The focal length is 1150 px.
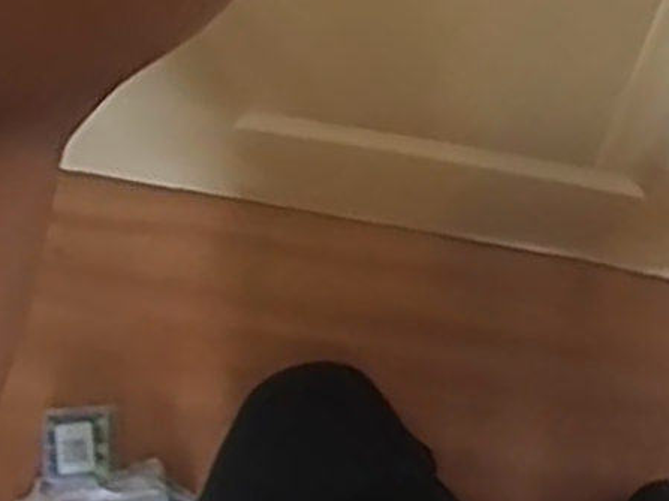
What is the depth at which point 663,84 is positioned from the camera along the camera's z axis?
59.6 cm

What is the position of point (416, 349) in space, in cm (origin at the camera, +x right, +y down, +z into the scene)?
(7.2, 8.7, 100.7)

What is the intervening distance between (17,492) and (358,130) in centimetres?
43.0

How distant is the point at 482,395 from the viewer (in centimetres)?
99.5

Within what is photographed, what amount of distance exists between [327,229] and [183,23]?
73.8 cm

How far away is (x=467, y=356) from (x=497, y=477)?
0.107 metres

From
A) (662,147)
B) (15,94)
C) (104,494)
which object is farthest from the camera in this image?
(104,494)

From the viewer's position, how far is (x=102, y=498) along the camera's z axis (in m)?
0.936

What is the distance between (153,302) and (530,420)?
1.140 ft

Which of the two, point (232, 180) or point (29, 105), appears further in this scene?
point (232, 180)

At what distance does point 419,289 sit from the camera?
1010mm

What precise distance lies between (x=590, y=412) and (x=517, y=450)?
71 mm

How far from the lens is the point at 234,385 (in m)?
1.025

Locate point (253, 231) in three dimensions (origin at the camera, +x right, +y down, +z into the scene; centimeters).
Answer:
(-7.1, -1.7, 102.3)

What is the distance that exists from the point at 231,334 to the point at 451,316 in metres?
0.195

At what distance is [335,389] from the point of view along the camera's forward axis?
870mm

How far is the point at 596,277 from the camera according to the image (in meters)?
0.989

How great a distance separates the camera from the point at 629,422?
962 mm

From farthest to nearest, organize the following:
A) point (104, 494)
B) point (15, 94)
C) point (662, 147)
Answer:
point (104, 494) > point (662, 147) > point (15, 94)

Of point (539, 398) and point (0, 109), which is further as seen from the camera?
point (539, 398)

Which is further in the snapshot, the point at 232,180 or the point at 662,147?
the point at 232,180

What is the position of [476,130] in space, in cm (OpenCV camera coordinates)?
(9.3, -7.9, 75.0)

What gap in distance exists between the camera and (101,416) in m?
0.971
